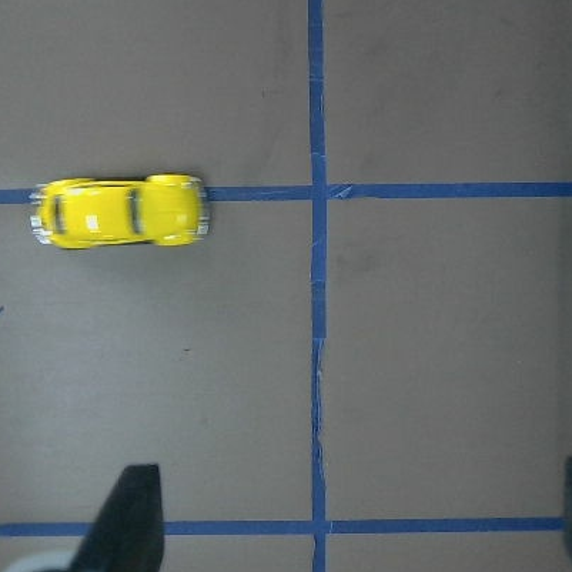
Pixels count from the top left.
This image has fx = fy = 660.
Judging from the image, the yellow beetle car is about 0.122m long.
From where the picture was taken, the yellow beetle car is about 0.431m away.
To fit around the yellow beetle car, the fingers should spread 0.041m.
